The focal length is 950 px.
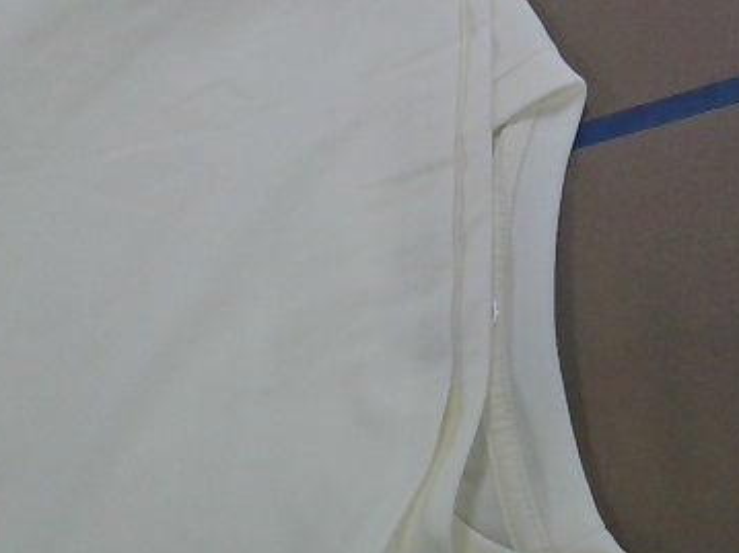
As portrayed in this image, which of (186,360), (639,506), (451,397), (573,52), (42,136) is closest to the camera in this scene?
(639,506)

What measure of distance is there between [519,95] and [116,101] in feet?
0.654

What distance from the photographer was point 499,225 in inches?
13.02

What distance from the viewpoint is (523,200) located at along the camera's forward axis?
0.331 m

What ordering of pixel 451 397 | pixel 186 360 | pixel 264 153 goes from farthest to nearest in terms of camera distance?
pixel 264 153 → pixel 186 360 → pixel 451 397

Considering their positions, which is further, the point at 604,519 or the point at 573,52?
the point at 573,52

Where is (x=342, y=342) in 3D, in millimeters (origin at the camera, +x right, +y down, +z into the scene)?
(-9, 24, 342)

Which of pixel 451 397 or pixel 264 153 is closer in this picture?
pixel 451 397

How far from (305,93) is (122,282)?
10.8 centimetres

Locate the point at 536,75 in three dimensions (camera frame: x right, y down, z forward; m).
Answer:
(0.061, -0.074, 0.346)

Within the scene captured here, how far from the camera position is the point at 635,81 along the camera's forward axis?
0.329 m

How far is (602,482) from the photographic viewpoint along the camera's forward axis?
0.282 m

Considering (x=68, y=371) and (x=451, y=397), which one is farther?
(x=68, y=371)

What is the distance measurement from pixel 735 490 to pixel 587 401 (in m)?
0.053

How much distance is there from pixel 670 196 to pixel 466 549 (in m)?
0.132

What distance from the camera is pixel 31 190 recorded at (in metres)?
0.452

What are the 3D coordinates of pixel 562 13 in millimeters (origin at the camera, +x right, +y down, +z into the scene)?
(73, -99, 355)

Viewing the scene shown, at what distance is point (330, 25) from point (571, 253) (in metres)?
0.159

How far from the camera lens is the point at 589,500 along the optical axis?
0.282 m

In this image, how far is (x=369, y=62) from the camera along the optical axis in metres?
0.390

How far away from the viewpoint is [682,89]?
0.319 m

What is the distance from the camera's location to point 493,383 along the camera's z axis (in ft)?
1.014

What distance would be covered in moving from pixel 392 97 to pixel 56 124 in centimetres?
17.7
